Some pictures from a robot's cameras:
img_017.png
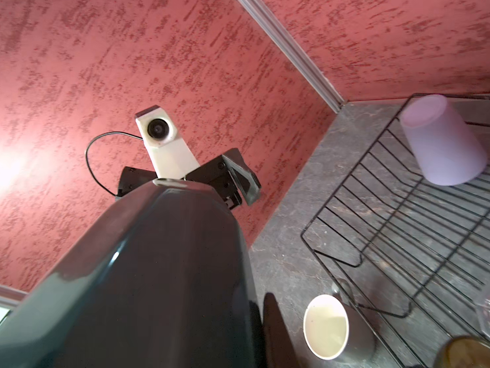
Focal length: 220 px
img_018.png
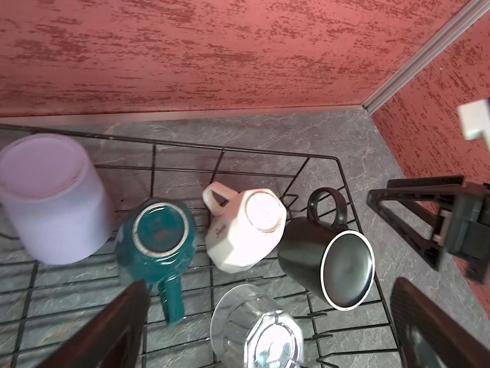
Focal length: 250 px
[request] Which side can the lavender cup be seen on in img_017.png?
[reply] right
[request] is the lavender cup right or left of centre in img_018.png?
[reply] left
